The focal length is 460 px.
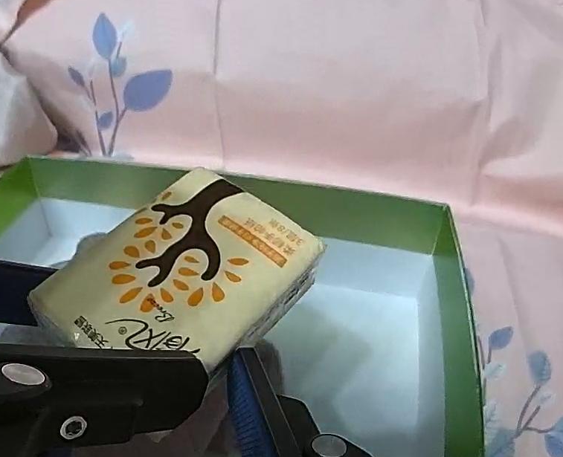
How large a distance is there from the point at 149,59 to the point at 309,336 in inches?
11.50

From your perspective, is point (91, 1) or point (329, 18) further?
point (91, 1)

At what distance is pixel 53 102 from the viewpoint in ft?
1.412

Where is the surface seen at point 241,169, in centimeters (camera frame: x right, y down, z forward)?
(-3.7, -5.6, 43.0)

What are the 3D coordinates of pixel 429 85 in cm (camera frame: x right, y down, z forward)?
(13.1, -11.9, 36.5)

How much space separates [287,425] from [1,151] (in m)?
0.387

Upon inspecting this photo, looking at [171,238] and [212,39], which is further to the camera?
[212,39]

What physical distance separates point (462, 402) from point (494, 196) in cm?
28.1

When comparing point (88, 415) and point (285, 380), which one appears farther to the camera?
point (285, 380)

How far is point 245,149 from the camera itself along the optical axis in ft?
1.389

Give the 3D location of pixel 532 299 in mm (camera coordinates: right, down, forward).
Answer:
(178, 45, 284)

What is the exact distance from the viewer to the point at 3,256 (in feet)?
0.818

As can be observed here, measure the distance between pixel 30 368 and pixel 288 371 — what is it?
0.183m

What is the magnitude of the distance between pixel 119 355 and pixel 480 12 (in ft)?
1.340

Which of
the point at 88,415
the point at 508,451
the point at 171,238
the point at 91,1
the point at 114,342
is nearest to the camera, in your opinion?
the point at 88,415

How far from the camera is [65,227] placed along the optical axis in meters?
0.291

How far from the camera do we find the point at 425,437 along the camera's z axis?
19.1 centimetres

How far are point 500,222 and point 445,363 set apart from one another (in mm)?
222

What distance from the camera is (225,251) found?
12.2 cm

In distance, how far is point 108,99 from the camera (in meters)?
0.424

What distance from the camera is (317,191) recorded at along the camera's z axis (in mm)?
248

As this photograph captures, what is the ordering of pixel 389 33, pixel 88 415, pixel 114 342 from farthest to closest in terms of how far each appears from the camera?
1. pixel 389 33
2. pixel 114 342
3. pixel 88 415

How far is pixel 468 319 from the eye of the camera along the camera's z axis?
0.570 feet
